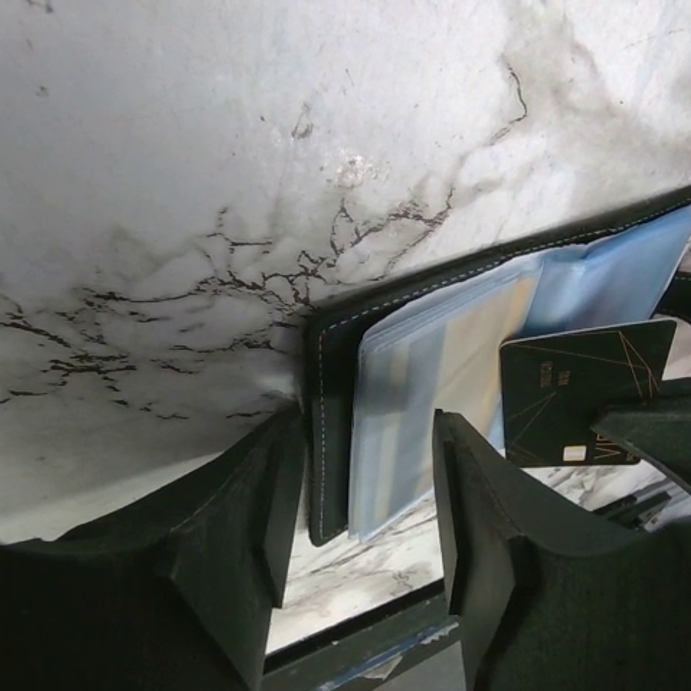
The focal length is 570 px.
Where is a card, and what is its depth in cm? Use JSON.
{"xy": [560, 377], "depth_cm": 18.9}
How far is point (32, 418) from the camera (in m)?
0.105
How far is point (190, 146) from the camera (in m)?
0.089
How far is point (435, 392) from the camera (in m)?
0.163
